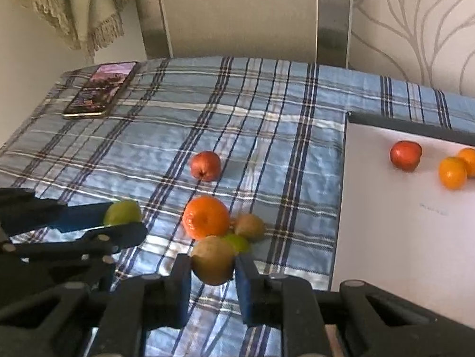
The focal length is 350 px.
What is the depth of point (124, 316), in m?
0.072
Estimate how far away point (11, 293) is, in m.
0.133
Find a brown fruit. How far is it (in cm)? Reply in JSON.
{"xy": [213, 255], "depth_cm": 13.1}
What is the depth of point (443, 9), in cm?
45.5
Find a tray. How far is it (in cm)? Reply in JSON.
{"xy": [451, 251], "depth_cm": 25.6}
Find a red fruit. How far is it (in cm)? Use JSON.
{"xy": [406, 152], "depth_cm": 32.1}
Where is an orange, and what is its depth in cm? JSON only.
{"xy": [205, 216], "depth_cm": 28.9}
